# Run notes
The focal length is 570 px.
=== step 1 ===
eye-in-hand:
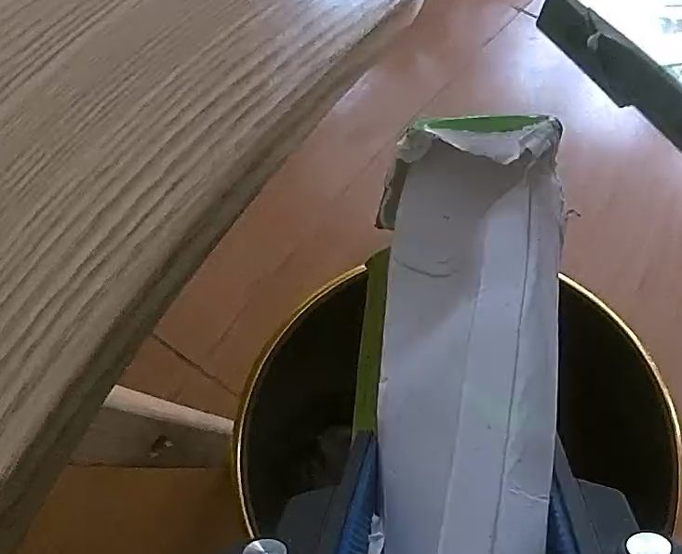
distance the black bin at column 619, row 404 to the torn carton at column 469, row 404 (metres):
0.278
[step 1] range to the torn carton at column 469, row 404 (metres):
0.095
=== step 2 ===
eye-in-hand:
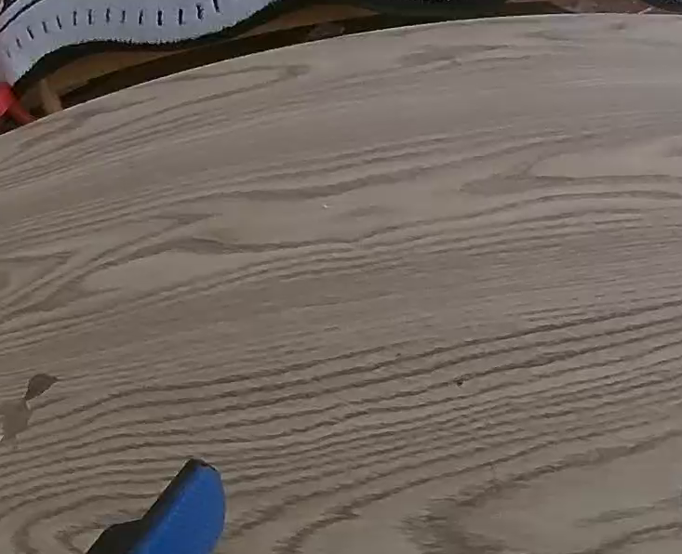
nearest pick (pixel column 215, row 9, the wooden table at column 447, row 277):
wooden table at column 447, row 277
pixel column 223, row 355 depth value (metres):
0.241
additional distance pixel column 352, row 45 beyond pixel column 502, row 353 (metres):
0.193
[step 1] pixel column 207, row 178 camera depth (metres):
0.122
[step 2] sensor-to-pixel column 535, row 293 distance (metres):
0.233
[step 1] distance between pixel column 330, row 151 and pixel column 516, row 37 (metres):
0.407
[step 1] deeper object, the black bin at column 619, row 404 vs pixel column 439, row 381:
black bin at column 619, row 404
